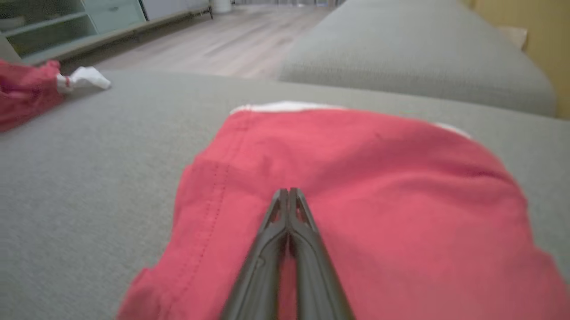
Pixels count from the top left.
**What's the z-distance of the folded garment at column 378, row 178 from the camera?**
0.107 m.

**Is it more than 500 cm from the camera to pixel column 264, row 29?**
No.

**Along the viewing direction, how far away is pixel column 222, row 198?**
0.101 m.

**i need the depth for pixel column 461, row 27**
0.544 m.

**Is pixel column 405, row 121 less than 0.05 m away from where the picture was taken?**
No.

